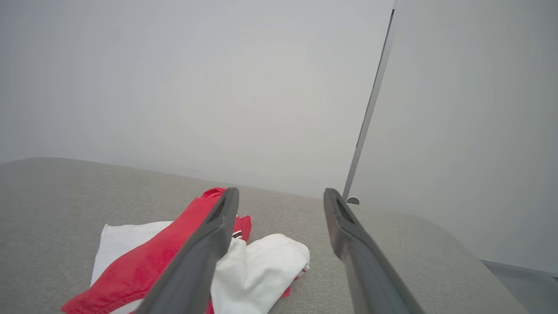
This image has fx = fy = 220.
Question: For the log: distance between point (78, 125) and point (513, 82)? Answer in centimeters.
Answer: 138

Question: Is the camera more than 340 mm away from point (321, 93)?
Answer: Yes

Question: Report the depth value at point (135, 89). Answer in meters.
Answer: 0.67

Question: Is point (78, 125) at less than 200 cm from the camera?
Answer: Yes

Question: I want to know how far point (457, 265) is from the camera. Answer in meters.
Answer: 0.34

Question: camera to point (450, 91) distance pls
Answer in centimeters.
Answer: 58

